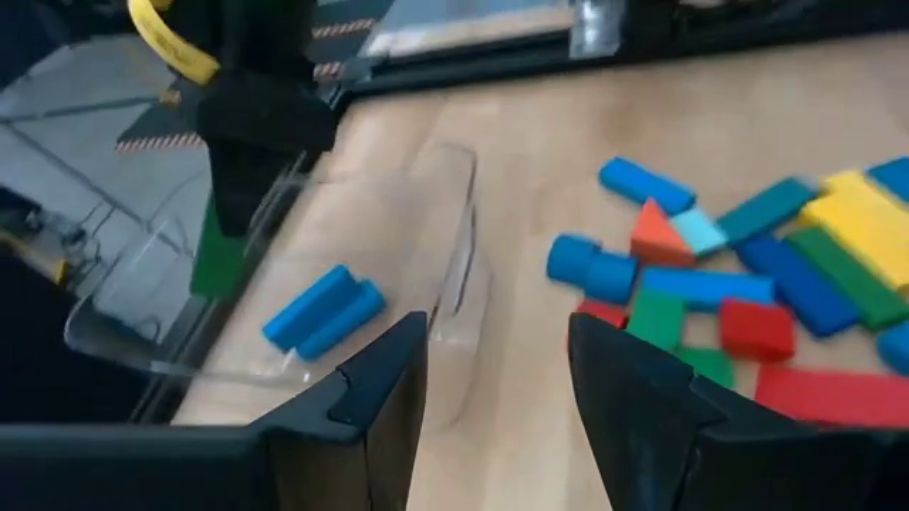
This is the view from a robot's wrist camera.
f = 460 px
depth to the blue block at column 325, row 308:
0.338 m
L/R of the blue block at column 325, row 308 w.r.t. gripper:
left
